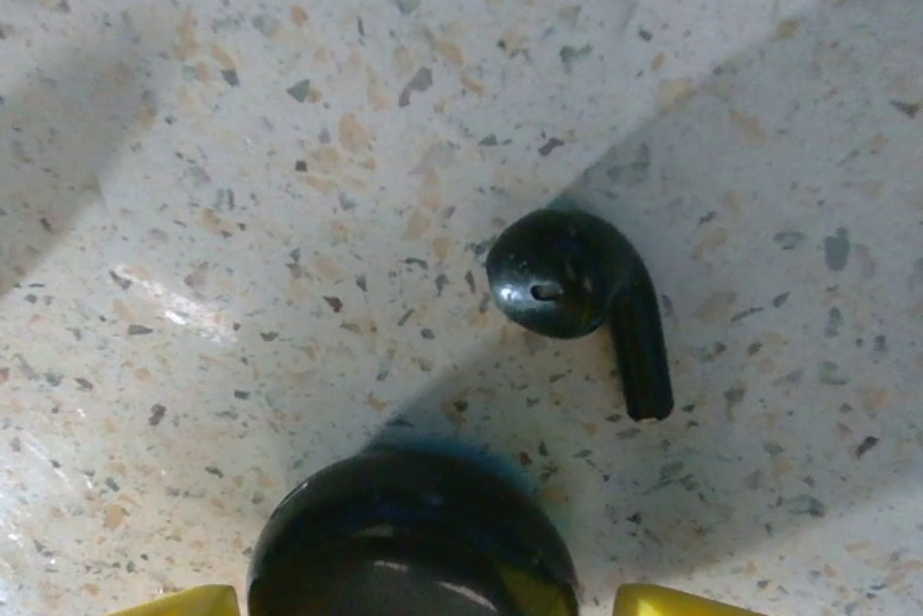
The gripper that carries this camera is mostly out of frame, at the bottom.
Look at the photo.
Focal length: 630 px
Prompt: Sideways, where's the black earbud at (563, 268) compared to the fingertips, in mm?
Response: right: 15

